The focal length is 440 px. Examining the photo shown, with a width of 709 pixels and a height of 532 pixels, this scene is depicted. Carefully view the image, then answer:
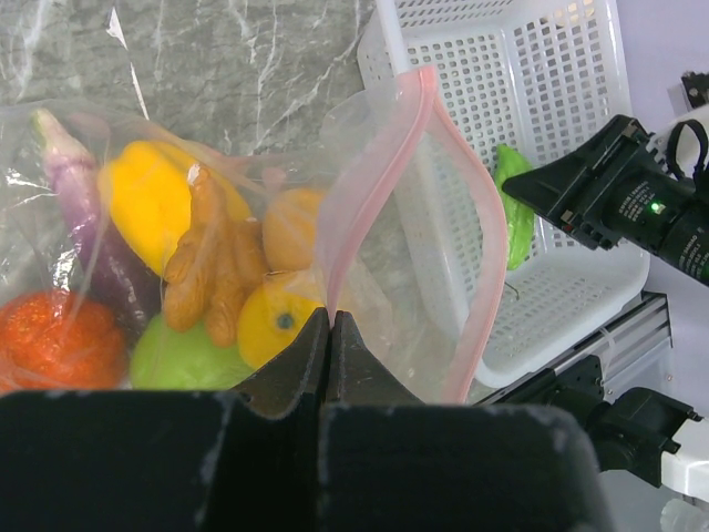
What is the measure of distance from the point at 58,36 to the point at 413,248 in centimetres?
32.0

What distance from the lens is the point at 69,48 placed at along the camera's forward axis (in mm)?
290

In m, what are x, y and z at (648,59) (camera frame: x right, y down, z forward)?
(0.406, -0.287, 0.588)

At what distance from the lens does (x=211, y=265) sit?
0.771ft

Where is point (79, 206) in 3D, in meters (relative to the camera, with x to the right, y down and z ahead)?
(-0.172, -0.039, 0.271)

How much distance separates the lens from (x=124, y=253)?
0.269 metres

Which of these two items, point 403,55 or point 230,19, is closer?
point 403,55

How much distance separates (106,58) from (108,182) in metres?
0.109

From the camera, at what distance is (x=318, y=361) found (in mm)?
97

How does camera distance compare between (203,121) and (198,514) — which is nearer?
(198,514)

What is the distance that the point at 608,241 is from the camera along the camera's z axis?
0.395 metres

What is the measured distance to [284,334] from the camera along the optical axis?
0.217m

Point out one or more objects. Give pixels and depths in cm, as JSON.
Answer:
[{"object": "zip-top bag", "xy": [399, 299], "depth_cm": 43.3}]

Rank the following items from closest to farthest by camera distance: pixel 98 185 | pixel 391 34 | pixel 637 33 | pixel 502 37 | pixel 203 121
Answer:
pixel 98 185 → pixel 391 34 → pixel 203 121 → pixel 502 37 → pixel 637 33

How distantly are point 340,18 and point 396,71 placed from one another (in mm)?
132

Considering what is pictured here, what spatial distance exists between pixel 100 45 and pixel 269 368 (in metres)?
0.313

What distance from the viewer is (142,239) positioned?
0.248 m

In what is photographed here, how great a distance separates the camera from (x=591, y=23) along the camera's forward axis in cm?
40.8
